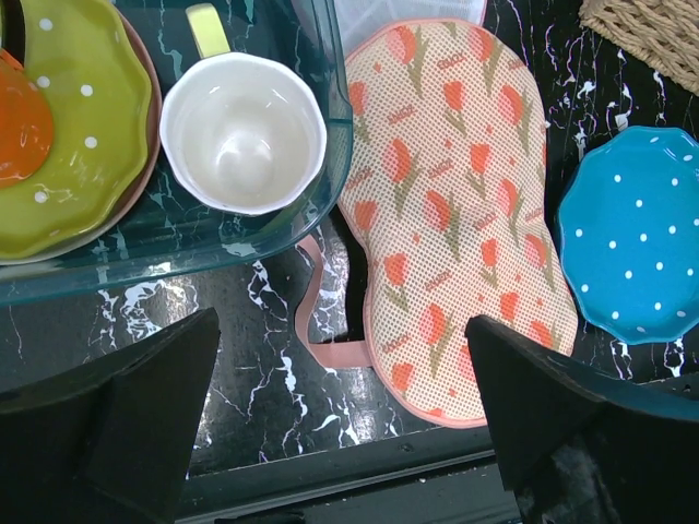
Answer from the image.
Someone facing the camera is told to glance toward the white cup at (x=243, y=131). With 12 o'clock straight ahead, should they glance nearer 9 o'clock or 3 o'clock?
3 o'clock
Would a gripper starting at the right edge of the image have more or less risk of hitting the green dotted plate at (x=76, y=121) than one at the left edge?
less
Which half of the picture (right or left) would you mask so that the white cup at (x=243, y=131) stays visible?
right
